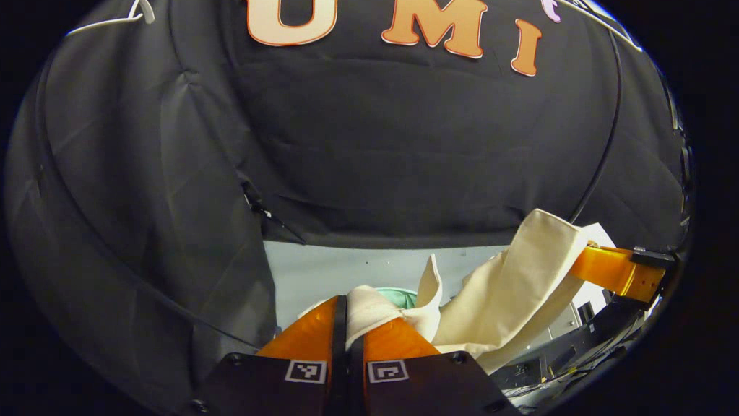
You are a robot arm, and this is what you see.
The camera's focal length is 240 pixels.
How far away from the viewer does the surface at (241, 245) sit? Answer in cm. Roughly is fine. Its depth is about 86 centimeters.
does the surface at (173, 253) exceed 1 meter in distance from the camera no
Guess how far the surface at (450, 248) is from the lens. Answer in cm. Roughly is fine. That's 130 centimeters.
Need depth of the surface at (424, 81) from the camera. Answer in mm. Estimated at 640 millimeters.
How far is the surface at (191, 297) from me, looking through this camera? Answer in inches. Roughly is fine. Estimated at 22 inches.
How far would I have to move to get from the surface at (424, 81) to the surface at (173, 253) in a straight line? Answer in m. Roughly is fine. Close to 1.03 meters.
